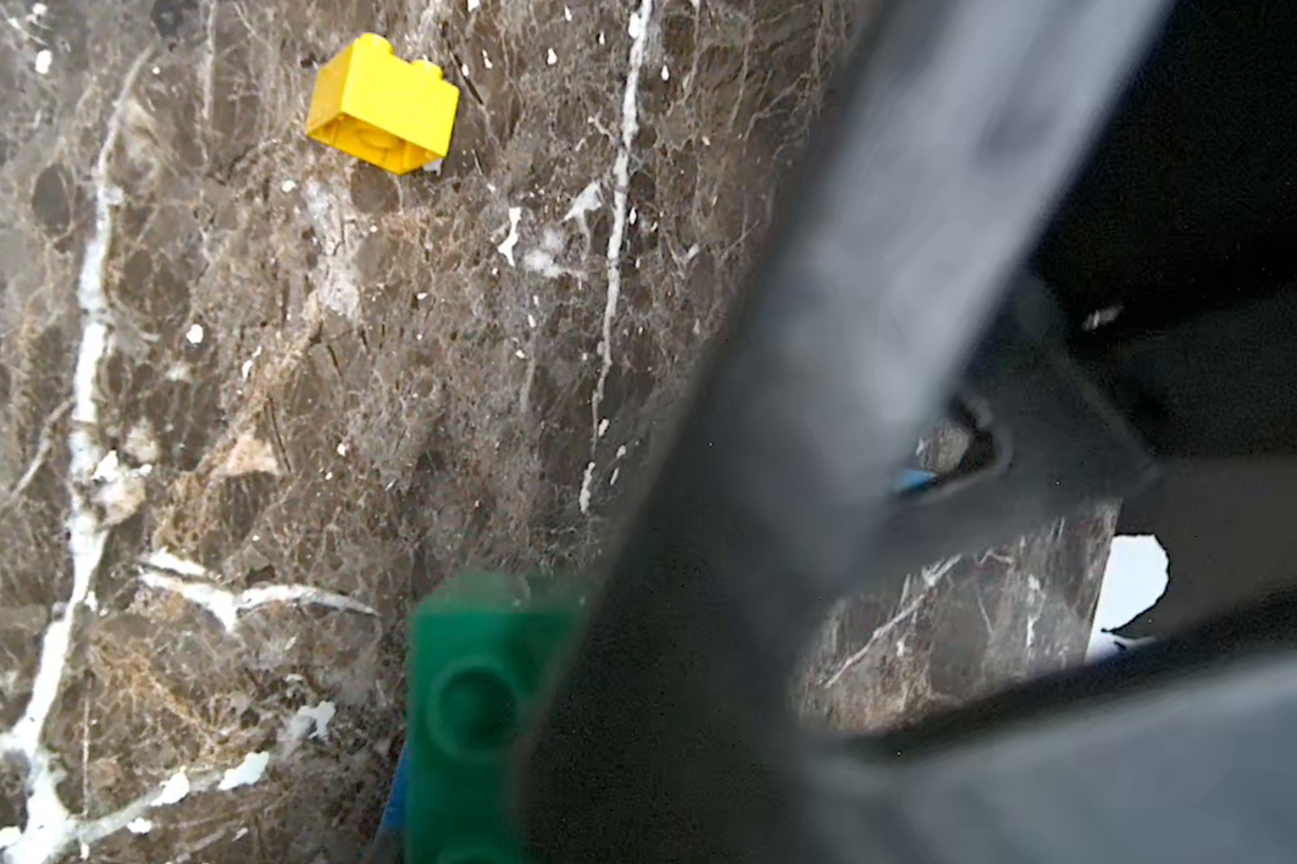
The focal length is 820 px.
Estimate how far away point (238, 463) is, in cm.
23.7
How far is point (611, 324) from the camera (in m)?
0.313
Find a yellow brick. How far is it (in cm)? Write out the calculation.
Location: (378, 101)
Edge pixels: (319, 75), (451, 132)
Span in pixels = sqrt((451 - 319)^2 + (132 - 75)^2) = 144 px
True span ≈ 3.8 cm
Distance = focal length * true span / span in pixels = 820 * 3.8 / 144 = 21.6 cm
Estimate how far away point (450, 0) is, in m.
0.267
